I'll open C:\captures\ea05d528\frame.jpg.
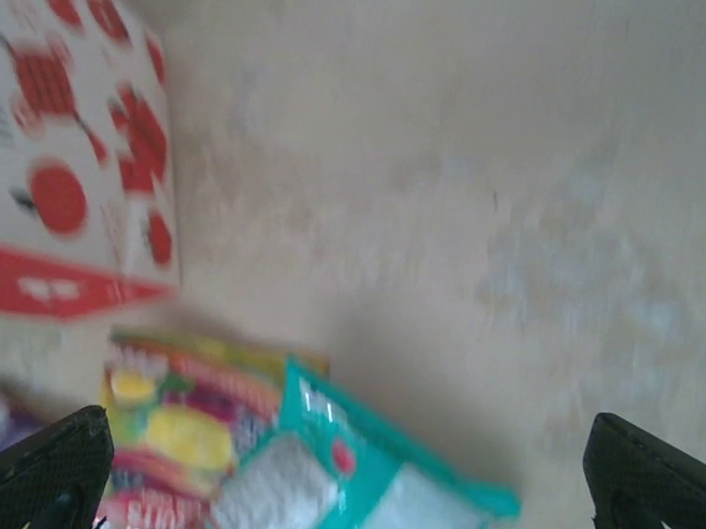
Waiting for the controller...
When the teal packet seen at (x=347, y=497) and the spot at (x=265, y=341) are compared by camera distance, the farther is the spot at (x=265, y=341).
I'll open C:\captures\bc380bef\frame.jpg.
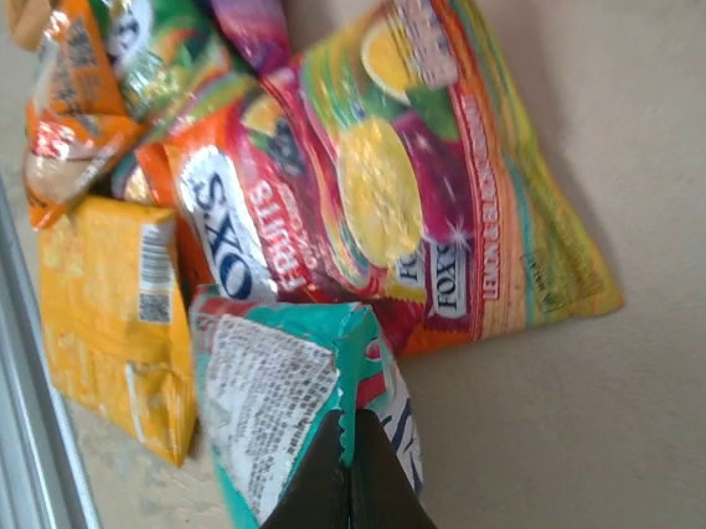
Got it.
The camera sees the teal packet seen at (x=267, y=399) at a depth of 12.7 centimeters.
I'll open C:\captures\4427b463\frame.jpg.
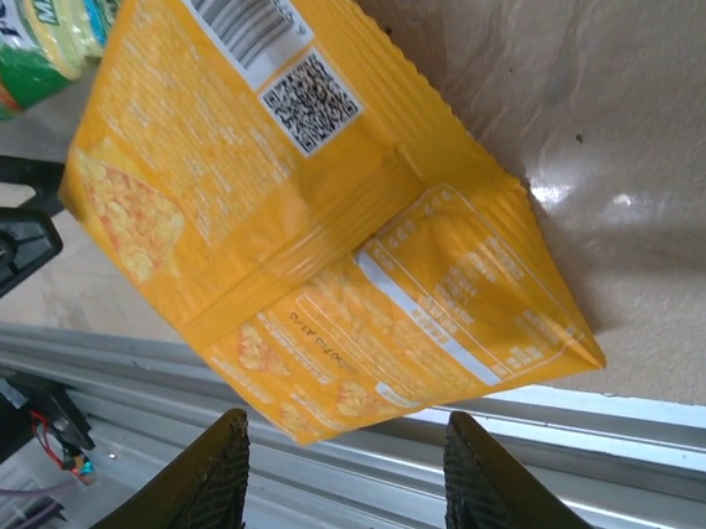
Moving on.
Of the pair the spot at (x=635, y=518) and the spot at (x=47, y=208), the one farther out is the spot at (x=47, y=208).
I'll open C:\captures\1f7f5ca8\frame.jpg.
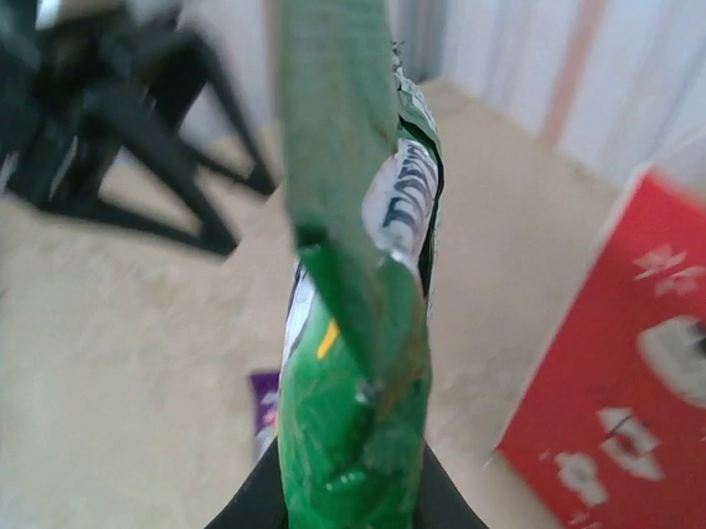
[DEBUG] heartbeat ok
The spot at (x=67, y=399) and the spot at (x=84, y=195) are 29.8 centimeters apart.
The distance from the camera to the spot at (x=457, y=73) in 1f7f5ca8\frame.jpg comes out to 80.9 centimeters.
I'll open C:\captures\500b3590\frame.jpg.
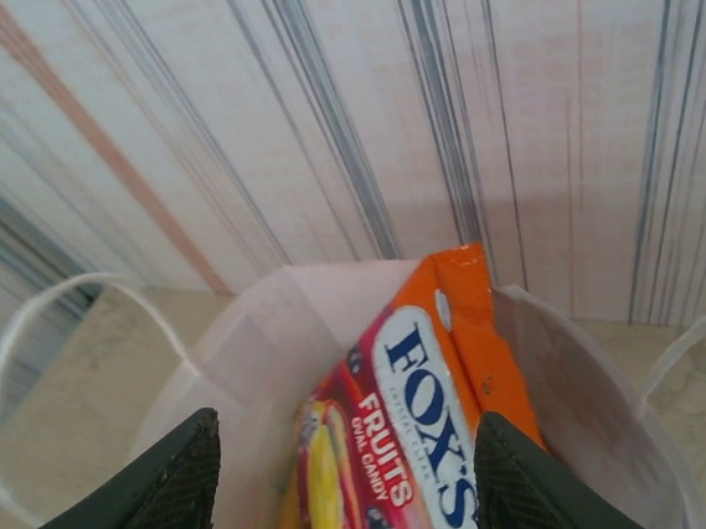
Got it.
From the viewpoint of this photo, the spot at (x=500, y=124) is 33.2 centimeters away.
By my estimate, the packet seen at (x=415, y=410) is 19.5 centimeters from the camera.
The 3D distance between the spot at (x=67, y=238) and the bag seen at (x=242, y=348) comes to 56.0 centimeters.
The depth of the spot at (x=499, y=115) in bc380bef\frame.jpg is 16.9 centimeters.
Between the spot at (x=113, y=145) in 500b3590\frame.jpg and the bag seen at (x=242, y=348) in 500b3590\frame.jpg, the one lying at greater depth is the spot at (x=113, y=145) in 500b3590\frame.jpg.
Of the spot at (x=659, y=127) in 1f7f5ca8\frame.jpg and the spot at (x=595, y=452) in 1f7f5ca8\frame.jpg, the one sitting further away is the spot at (x=659, y=127) in 1f7f5ca8\frame.jpg.
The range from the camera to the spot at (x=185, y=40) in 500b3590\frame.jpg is 35.8 centimeters.
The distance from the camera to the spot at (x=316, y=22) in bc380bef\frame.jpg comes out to 24.7 centimeters.
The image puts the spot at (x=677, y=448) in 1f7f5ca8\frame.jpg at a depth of 22.5 centimeters.
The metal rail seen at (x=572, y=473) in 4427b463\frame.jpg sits 14.8 centimeters from the camera.
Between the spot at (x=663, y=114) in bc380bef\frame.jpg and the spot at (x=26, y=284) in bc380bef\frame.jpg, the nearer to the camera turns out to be the spot at (x=663, y=114) in bc380bef\frame.jpg.
